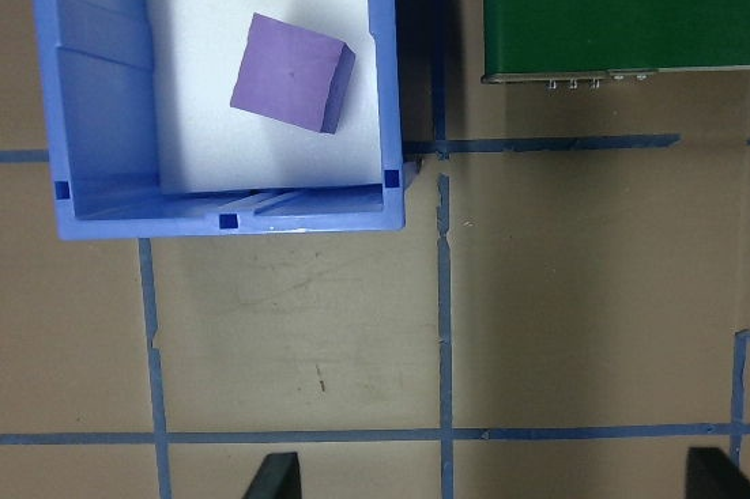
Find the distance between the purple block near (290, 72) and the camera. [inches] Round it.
Around 16 in.

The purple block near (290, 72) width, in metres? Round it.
Around 0.07 m.

